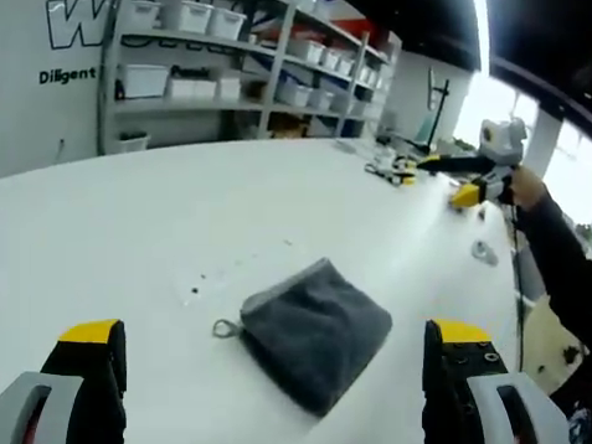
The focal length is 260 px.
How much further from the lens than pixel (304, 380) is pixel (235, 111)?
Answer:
Roughly 101.4 inches farther from the camera.
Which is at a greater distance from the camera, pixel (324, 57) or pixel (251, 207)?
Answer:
I think pixel (324, 57).
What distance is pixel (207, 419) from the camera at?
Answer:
8.7 inches or so.
